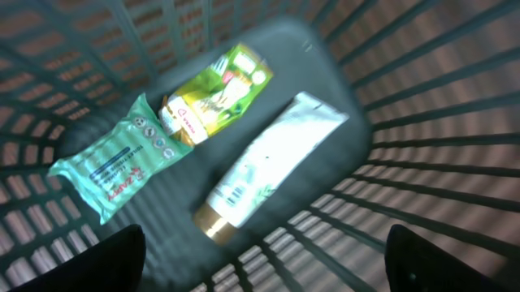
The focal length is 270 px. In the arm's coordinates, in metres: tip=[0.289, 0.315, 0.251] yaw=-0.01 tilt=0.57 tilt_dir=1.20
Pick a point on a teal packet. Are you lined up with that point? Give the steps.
Teal packet: at (109, 170)
Going straight down, the gripper lands at: (220, 191)
Error right in the image ≈ -0.116 m
Error up in the image ≈ 0.021 m
Image right, in the arm's axes = (cos(yaw), sin(yaw)) = (cos(-0.01), sin(-0.01)) = (1.000, -0.010)
Image up, in the arm's axes = (-sin(yaw), cos(yaw)) = (0.010, 1.000)
Move = error right × image right + error up × image up = -0.116 × (1.000, -0.010) + 0.021 × (0.010, 1.000) = (-0.116, 0.022) m
Target = tip + move = (0.289, 0.315) + (-0.116, 0.022) = (0.173, 0.337) m
Length of the move = √((-0.116)² + 0.022²) = 0.118 m
Lined up (within 0.02 m)? 0.118 ≥ 0.02, so no
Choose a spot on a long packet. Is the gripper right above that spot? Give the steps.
Long packet: at (212, 100)
Going straight down, the gripper lands at: (220, 191)
Error right in the image ≈ -0.010 m
Error up in the image ≈ 0.101 m
Image right, in the arm's axes = (cos(yaw), sin(yaw)) = (cos(-0.01), sin(-0.01)) = (1.000, -0.010)
Image up, in the arm's axes = (-sin(yaw), cos(yaw)) = (0.010, 1.000)
Move = error right × image right + error up × image up = -0.010 × (1.000, -0.010) + 0.101 × (0.010, 1.000) = (-0.009, 0.101) m
Target = tip + move = (0.289, 0.315) + (-0.009, 0.101) = (0.280, 0.416) m
Length of the move = √((-0.009)² + 0.101²) = 0.101 m
Lined up (within 0.02 m)? 0.101 ≥ 0.02, so no
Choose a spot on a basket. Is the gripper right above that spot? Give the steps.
Basket: at (414, 61)
Going straight down, the gripper lands at: (220, 191)
Error right in the image ≈ 0.188 m
Error up in the image ≈ 0.134 m
Image right, in the arm's axes = (cos(yaw), sin(yaw)) = (cos(-0.01), sin(-0.01)) = (1.000, -0.010)
Image up, in the arm's axes = (-sin(yaw), cos(yaw)) = (0.010, 1.000)
Move = error right × image right + error up × image up = 0.188 × (1.000, -0.010) + 0.134 × (0.010, 1.000) = (0.189, 0.132) m
Target = tip + move = (0.289, 0.315) + (0.189, 0.132) = (0.478, 0.447) m
Length of the move = √(0.189² + 0.132²) = 0.231 m
Lined up (within 0.02 m)? 0.231 ≥ 0.02, so no
